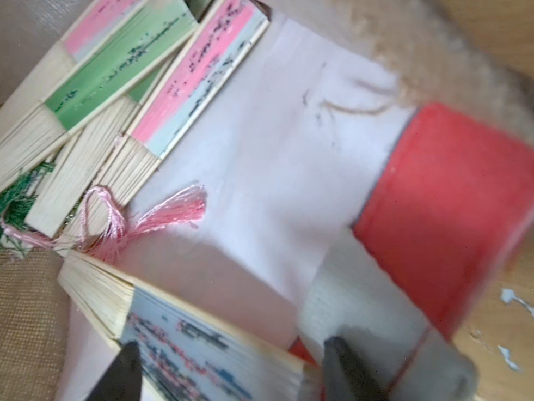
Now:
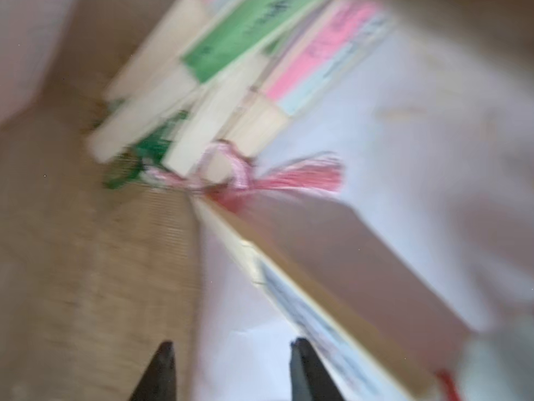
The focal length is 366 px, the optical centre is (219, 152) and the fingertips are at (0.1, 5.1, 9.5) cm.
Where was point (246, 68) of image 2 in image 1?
[114, 115]
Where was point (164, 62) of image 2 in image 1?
[27, 110]
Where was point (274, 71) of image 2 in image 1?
[140, 114]
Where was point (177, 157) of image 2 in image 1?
[42, 214]
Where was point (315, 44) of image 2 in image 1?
[176, 85]
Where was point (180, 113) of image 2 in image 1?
[44, 164]
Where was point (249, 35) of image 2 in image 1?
[114, 79]
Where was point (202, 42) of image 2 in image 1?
[67, 86]
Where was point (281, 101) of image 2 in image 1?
[150, 142]
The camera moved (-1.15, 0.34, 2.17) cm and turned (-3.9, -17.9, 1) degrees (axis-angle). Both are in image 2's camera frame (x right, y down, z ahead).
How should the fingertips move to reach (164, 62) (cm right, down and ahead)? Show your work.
Match in image 1: (27, 110)
Lens distortion: small, but non-square pixels can throw off triangulation
Depth by eye ≈ 23.4 cm
Right of the camera ≈ -3.5 cm
Down from the camera ≈ -5.4 cm
Offset = (right, down, depth) − fingertips = (-3.5, -5.4, 23.4) − (0.1, 5.1, 9.5) = (-3.6, -10.5, 13.9) cm
Between the fingers? no
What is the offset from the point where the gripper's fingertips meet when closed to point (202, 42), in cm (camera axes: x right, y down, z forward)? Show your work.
Match in image 1: (67, 86)
Lens distortion: small, but non-square pixels can throw off triangulation
Depth by eye ≈ 21.3 cm
Right of the camera ≈ -1.0 cm
Down from the camera ≈ -6.0 cm
Offset = (right, down, depth) − fingertips = (-1.0, -6.0, 21.3) − (0.1, 5.1, 9.5) = (-1.1, -11.1, 11.8) cm
Between the fingers? no
